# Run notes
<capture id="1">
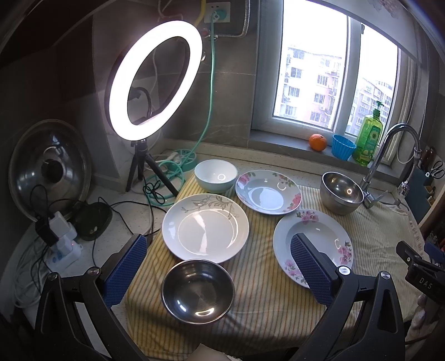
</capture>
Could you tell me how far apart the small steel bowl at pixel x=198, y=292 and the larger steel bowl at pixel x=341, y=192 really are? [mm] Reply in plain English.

Around 467 mm.

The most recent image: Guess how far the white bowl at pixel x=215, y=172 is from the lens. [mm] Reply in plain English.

Roughly 471 mm from the viewpoint.

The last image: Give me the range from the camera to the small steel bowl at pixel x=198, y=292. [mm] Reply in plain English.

I'd estimate 243 mm.

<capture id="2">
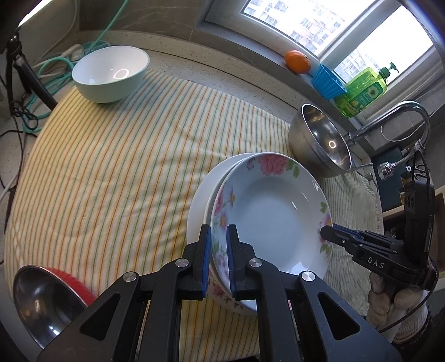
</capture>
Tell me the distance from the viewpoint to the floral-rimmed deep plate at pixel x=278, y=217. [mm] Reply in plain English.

That's 192 mm.

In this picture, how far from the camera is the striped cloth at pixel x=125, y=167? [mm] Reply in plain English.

I'd say 174 mm.

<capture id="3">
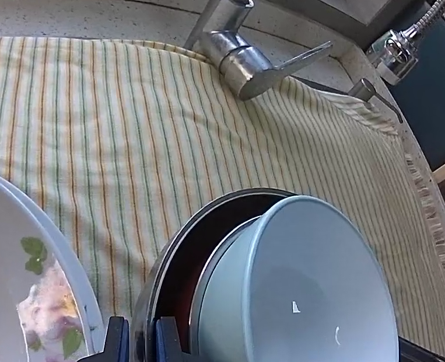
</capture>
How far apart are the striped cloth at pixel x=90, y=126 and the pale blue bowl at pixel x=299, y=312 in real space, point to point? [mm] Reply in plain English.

Straight line: 173 mm.

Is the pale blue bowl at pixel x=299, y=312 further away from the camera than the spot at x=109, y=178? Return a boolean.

false

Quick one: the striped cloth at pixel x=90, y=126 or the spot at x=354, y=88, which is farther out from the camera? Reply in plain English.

Farther: the spot at x=354, y=88

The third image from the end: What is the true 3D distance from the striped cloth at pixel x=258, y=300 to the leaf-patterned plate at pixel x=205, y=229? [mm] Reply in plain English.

It comes to 191 mm.

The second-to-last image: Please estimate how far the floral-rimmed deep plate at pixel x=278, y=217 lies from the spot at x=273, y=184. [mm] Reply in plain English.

40 mm or so.

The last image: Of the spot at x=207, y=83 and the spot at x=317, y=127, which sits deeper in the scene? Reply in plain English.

Looks like the spot at x=317, y=127.

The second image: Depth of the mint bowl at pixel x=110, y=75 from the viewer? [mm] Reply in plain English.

Roughly 173 mm.

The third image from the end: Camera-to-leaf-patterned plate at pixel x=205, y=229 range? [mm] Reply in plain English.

Looks like 368 mm.

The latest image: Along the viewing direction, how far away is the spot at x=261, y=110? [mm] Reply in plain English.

Roughly 326 mm.

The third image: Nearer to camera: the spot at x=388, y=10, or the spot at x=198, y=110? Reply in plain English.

The spot at x=198, y=110, by the look of it.

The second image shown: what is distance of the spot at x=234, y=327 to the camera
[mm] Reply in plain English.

Somewhere near 156 mm.

